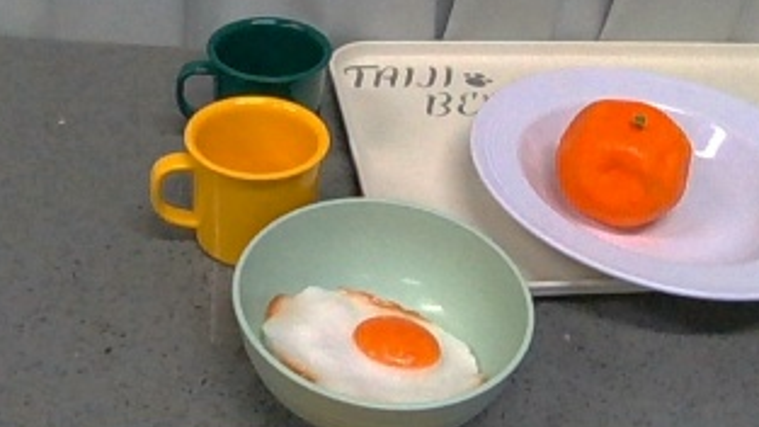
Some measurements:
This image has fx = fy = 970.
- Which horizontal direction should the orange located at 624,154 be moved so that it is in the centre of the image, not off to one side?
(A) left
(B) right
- (A) left
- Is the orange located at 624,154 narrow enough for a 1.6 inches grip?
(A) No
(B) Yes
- (A) No
